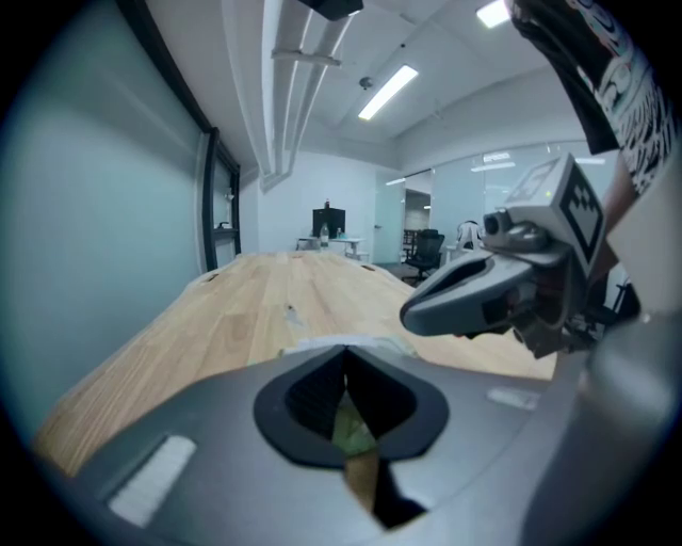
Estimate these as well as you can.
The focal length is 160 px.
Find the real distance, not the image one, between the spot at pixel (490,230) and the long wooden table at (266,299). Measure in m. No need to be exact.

0.45 m

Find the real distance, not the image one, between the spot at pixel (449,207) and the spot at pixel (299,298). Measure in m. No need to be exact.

3.48 m

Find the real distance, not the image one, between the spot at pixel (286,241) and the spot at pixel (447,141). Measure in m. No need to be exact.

3.91 m

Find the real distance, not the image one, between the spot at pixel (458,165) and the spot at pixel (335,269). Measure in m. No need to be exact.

3.42 m

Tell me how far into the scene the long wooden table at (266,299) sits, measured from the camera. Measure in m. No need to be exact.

0.39 m

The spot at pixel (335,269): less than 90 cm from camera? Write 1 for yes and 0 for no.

1

